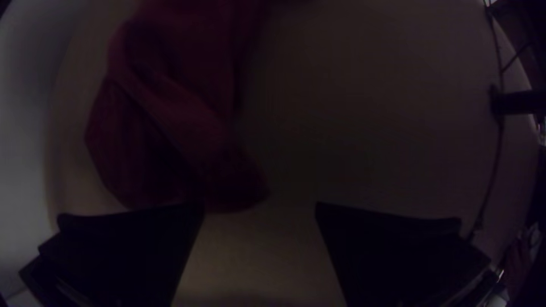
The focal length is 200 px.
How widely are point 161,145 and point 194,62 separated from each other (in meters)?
0.06

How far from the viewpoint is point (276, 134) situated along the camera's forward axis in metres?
0.15

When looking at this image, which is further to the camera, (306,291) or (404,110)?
(306,291)

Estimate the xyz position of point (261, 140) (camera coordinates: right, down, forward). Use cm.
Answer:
(0.2, -1.3, 15.6)

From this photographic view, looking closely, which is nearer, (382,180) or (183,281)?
(382,180)

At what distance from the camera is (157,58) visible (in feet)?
0.40

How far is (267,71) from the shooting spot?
15.0cm

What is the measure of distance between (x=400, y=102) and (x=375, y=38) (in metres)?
0.06

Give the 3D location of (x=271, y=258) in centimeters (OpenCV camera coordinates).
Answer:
(1.1, 9.3, 16.4)

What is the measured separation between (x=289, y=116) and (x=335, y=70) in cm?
5.5

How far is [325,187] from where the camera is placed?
150 mm

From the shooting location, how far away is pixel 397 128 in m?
0.14

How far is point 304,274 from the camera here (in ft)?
0.52

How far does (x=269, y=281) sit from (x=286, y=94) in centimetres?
17.3

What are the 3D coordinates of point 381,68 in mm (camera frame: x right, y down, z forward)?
(106, -76, 132)

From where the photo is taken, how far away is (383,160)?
14.0 centimetres

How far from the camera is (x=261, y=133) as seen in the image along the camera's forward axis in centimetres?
15.5

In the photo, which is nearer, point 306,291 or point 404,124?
point 404,124

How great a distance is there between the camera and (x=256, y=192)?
0.524 feet

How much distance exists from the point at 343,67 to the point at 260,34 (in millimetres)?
76

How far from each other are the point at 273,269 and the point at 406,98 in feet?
0.65
